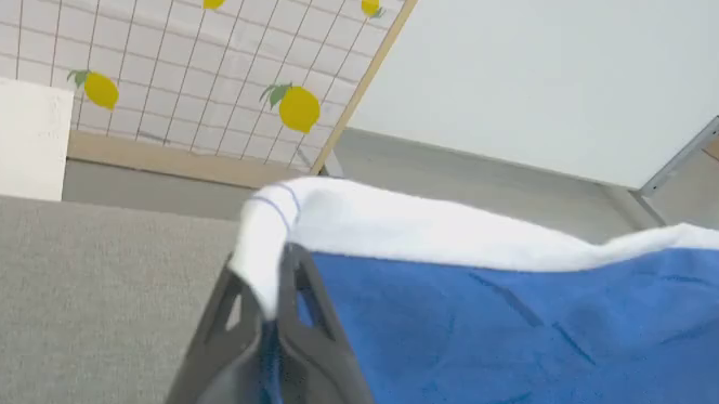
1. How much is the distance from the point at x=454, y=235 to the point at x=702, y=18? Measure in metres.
1.47
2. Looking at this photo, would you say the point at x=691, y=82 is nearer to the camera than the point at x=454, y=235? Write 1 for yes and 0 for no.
0
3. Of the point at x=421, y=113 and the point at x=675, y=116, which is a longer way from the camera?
point at x=675, y=116
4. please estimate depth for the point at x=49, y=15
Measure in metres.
0.67
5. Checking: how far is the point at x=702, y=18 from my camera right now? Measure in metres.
1.34
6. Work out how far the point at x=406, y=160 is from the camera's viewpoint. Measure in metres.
1.40
